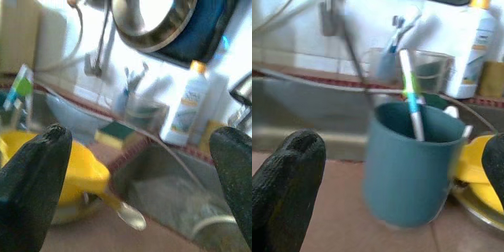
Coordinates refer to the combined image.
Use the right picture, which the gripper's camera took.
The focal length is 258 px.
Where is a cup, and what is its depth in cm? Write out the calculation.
Pixel: (407, 167)
Edge pixels: (367, 144), (451, 173)
Apparent size = sqrt((451 - 367)^2 + (173 - 144)^2) = 89 px
Actual size: about 7.1 cm
Distance from the camera = focal length * actual size / apparent size = 258 * 7.1 / 89 = 20.6 cm
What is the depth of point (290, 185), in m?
0.07
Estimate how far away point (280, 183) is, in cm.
6.6
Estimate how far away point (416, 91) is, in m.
0.25
